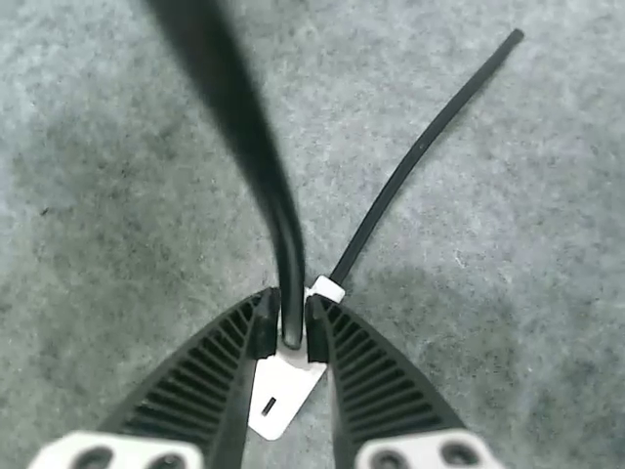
Distance of the spot at (595, 259) from the lens?
17 cm
does the spot at (10, 393) exceed 10 cm in distance from the camera
Yes
The spot at (433, 114) from the spot at (323, 297), distance?
10 cm
What's the range from the camera to the spot at (479, 277)?
17 cm
the depth at the spot at (323, 297)?
13 cm
How far from the spot at (585, 175) is the spot at (595, 259)?
3 cm
What is the depth value of the spot at (468, 252)?
17 cm
Roughly how far is the spot at (10, 393) from the spot at (479, 277) in the actual scene?
19 cm
